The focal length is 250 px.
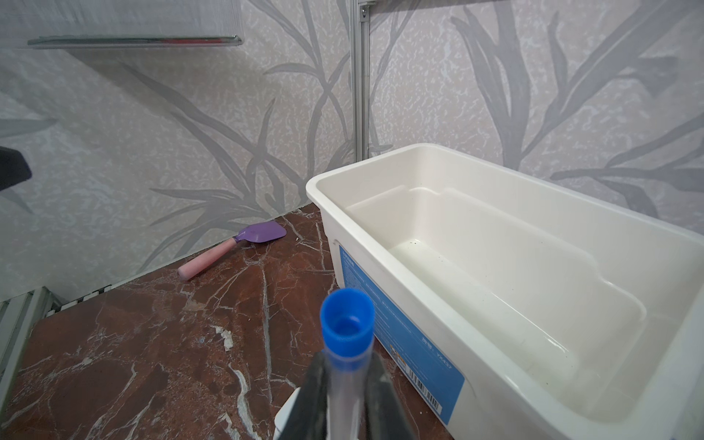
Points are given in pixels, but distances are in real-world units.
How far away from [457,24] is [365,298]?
536 mm

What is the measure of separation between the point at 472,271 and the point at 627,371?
0.234 m

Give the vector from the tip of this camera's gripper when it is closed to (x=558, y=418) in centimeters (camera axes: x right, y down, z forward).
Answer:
(10.3, 3.6, 2.2)

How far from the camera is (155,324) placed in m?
0.373

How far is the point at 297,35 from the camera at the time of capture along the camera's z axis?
0.527 metres

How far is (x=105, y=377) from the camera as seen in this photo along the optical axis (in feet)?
1.039

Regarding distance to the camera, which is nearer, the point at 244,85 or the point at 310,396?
the point at 310,396

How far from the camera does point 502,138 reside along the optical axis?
0.443 m

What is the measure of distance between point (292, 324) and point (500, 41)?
524 millimetres

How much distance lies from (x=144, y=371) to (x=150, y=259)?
28.5 centimetres

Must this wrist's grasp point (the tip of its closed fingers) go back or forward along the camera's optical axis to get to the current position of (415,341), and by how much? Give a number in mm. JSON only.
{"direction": "forward", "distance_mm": 136}

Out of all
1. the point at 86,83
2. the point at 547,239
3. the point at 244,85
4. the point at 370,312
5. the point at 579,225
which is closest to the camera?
the point at 370,312

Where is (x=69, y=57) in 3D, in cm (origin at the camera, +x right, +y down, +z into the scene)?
(-39.7, -22.4, 36.0)

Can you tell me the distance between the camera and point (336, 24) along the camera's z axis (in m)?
0.562

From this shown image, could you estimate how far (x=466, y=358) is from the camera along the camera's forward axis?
0.553 feet

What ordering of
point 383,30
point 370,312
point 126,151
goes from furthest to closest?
1. point 383,30
2. point 126,151
3. point 370,312

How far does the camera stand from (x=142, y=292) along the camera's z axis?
42.5 cm

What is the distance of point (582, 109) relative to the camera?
34.9 cm

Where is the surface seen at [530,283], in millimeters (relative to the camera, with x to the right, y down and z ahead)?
(244, 76, 322)

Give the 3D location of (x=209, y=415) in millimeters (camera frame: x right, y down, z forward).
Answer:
(-149, 203, 277)

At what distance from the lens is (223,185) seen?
56.4 centimetres

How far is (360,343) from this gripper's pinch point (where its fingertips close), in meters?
0.036

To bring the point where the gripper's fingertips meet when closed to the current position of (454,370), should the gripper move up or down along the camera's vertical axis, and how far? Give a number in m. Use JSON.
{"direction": "down", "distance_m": 0.059}

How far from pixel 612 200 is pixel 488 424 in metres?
0.372

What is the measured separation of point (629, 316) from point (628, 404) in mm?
177

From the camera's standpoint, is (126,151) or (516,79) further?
(126,151)

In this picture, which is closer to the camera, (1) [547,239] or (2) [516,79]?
(1) [547,239]
